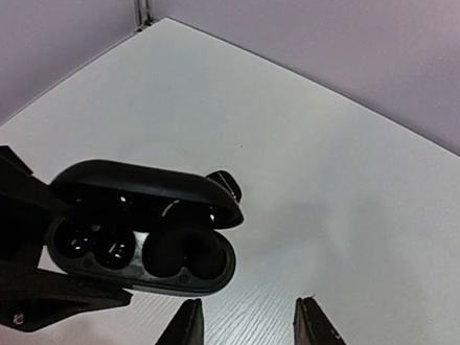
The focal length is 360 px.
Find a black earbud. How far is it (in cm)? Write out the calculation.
Position in the image: (192, 247)
Edges: (143, 250), (225, 254)
Size in pixels = sqrt((225 - 143)**2 + (254 - 250)**2) = 82 px
True size ~ 2.6 cm
Distance = focal length * true size / size in pixels = 360 * 2.6 / 82 = 11.4 cm
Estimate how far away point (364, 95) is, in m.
0.60
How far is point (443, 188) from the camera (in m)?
0.48
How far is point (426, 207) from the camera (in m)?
0.46
